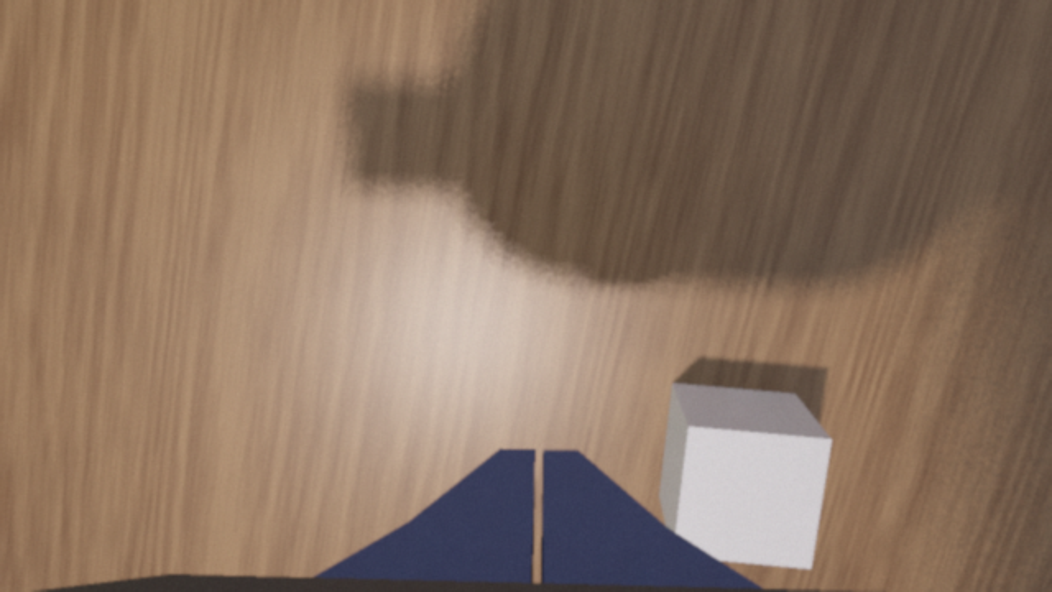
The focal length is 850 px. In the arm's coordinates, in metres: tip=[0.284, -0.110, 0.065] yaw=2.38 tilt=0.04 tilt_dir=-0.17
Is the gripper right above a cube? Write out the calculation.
Cube: pixel (743, 474)
Where the gripper would land: (552, 343)
Error right in the image ≈ 0.043 m
Error up in the image ≈ -0.019 m
Image right, in the arm's axes = (cos(yaw), sin(yaw)) = (cos(2.38), sin(2.38)) = (-0.724, 0.690)
Image up, in the arm's axes = (-sin(yaw), cos(yaw)) = (-0.690, -0.724)
Move = error right * image right + error up * image up = 0.043 * (-0.724, 0.690) + (-0.019) * (-0.690, -0.724) = (-0.018, 0.043) m
New position = tip + move = (0.284, -0.110) + (-0.018, 0.043) = (0.266, -0.067) m
Distance to move = sqrt((-0.018)^2 + 0.043^2) = 0.047 m
Lined up (within 0.02 m)? 0.047 >= 0.02, so no
